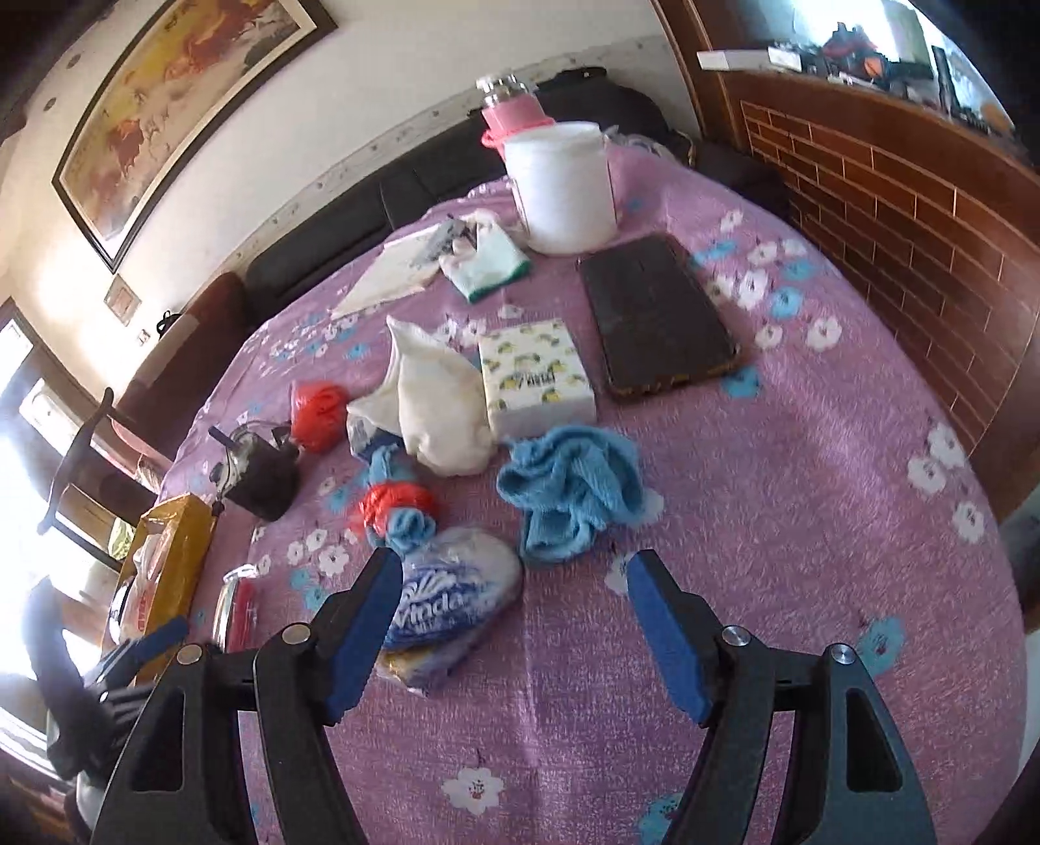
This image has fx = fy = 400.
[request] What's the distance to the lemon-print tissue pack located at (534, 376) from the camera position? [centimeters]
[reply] About 20.4 cm
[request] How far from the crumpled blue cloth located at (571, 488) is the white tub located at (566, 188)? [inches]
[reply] About 9.7 in
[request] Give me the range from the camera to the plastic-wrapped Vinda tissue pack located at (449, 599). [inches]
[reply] About 6.0 in
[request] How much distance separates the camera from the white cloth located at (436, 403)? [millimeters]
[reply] About 220 mm
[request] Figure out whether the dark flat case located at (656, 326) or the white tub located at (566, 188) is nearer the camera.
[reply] The dark flat case
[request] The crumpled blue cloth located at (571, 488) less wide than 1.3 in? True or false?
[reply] False
